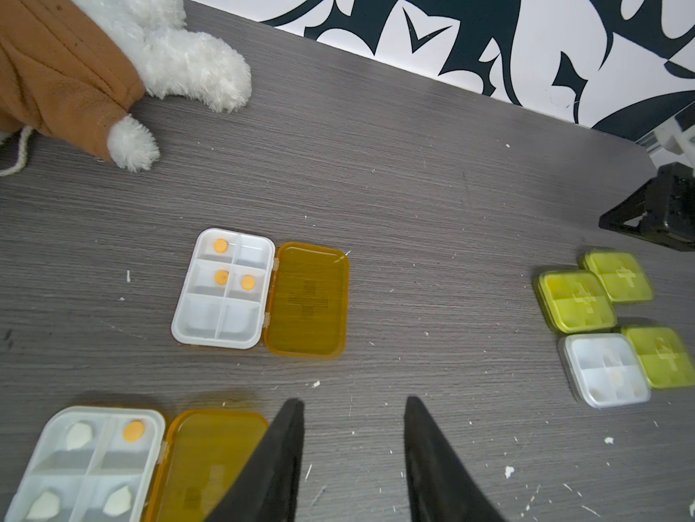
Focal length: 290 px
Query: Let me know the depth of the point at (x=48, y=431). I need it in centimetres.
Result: 18.4 centimetres from the camera.
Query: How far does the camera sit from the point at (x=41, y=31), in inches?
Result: About 8.3 inches.
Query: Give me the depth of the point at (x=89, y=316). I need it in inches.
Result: Approximately 8.7 inches.
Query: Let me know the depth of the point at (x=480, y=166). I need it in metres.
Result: It's 0.440 metres away.
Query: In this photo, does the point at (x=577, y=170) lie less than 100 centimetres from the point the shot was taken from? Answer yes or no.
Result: yes
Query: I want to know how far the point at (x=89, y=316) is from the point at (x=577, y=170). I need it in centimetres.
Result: Roughly 70.5 centimetres.
